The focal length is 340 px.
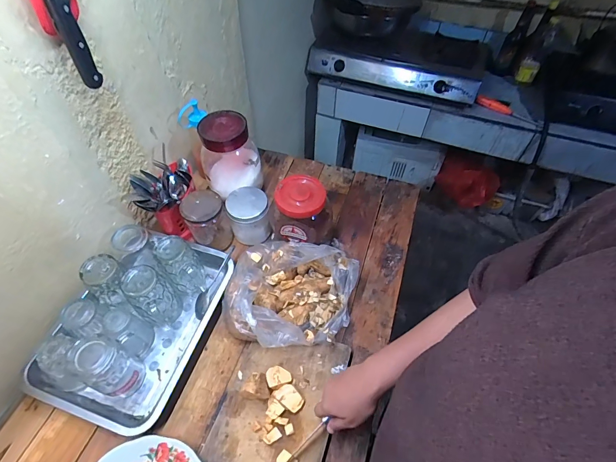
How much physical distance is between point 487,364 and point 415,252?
4.748 feet

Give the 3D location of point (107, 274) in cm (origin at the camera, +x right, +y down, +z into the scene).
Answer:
(-35.2, 7.6, 59.6)

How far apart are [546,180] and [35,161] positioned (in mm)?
1854

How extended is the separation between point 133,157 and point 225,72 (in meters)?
0.40

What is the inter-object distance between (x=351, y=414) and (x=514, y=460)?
306 mm

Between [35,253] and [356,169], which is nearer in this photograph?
[35,253]

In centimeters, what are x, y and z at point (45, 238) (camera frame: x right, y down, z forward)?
(-44.4, 1.3, 57.4)

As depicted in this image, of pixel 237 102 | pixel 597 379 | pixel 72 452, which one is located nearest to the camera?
pixel 597 379

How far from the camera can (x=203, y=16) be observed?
0.79 m

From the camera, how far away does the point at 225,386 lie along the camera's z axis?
60.5 cm

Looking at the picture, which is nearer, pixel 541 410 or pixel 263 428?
pixel 541 410

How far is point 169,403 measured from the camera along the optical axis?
1.876 ft

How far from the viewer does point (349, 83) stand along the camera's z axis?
144.6 cm

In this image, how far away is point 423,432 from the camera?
0.28 meters

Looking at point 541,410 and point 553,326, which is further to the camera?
point 553,326

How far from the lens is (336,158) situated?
6.129 ft

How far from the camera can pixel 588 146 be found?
1267mm

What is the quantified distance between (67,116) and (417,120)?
49.29 inches

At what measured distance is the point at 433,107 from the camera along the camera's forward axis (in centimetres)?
135.3

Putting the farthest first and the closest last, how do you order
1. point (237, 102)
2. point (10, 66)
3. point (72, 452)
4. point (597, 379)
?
point (237, 102) > point (72, 452) > point (10, 66) > point (597, 379)

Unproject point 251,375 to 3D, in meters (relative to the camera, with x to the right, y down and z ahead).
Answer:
(-0.093, 0.241, 0.563)

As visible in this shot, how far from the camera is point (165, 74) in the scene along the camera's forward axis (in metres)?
0.73

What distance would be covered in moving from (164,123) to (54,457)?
0.65 meters
